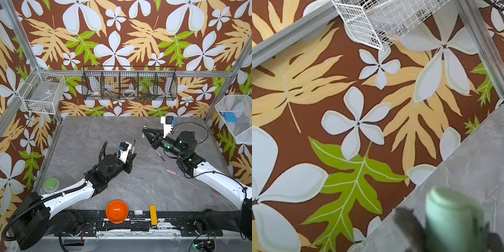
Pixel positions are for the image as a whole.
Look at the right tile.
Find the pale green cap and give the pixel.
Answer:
(451,251)

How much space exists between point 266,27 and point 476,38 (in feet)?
1.584

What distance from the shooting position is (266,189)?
2.361ft

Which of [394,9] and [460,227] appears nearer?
[460,227]

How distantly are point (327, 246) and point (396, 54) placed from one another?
1.363 ft

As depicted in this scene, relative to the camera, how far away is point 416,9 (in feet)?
1.888

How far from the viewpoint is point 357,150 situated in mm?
766

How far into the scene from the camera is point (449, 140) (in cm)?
84.5

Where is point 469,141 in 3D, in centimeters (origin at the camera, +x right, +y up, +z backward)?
(21.9, -3.5, -76.1)

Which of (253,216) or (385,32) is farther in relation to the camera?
(253,216)

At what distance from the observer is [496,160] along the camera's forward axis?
650mm

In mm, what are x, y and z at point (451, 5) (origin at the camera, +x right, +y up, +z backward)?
(186, 285, -773)

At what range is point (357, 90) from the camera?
2.422 feet

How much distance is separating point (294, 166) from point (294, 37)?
0.243 meters

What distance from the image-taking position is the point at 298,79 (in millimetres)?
693

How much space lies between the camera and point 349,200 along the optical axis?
2.576ft

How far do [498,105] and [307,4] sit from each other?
0.548 metres

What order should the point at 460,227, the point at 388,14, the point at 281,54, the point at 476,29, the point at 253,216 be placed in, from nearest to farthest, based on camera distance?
the point at 460,227, the point at 388,14, the point at 281,54, the point at 253,216, the point at 476,29
